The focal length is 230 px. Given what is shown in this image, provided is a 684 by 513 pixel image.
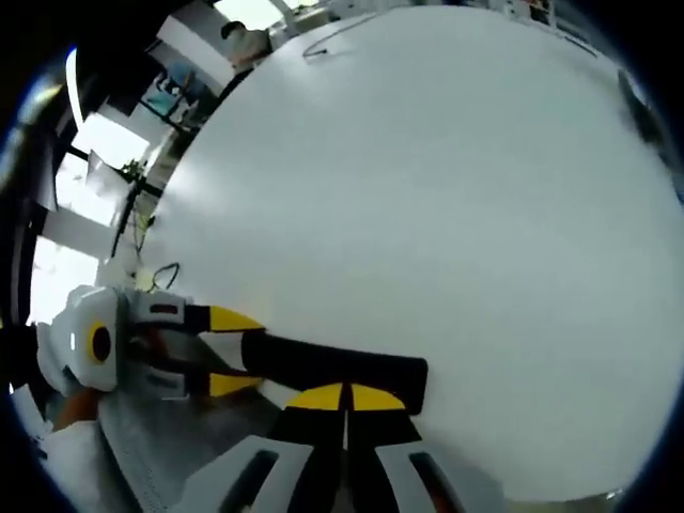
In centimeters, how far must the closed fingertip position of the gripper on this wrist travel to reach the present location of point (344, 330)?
3.7

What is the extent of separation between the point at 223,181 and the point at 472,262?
35.8 centimetres

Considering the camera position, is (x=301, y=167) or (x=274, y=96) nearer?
(x=301, y=167)

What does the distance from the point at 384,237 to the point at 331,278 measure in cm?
5.0

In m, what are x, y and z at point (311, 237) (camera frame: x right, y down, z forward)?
(-0.028, -0.032, 0.193)

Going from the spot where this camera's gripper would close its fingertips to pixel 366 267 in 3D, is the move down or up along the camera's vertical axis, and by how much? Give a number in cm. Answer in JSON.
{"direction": "up", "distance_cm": 6.0}

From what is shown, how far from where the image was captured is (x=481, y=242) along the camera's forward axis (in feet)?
0.43

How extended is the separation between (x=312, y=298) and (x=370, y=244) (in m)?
0.06

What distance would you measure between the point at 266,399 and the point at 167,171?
7.605 ft

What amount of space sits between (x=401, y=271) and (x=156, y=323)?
0.20m

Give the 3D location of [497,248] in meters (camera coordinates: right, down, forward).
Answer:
(0.103, -0.018, 0.126)

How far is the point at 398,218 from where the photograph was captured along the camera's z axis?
163 millimetres

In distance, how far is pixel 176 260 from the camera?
31.7cm

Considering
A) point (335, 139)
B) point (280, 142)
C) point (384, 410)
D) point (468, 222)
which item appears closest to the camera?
point (384, 410)

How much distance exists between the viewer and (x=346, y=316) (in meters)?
0.16

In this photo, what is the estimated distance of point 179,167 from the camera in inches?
20.30

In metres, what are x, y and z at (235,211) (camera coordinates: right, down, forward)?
(-0.140, -0.082, 0.261)

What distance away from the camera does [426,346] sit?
133 millimetres

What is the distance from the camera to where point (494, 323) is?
0.12 m

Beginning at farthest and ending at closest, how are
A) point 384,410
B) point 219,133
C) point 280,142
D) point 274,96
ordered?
point 219,133 → point 274,96 → point 280,142 → point 384,410

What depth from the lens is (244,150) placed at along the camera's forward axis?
1.011 ft

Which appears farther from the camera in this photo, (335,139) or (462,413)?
(335,139)

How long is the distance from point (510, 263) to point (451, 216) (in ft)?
0.18

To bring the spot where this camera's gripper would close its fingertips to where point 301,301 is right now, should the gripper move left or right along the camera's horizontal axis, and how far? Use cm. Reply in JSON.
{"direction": "left", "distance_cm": 4.5}

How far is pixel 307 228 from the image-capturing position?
198 mm

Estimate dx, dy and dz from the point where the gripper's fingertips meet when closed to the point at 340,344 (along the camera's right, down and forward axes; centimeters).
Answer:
(-1.4, -0.5, 3.0)

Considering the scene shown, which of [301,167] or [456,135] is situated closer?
[456,135]
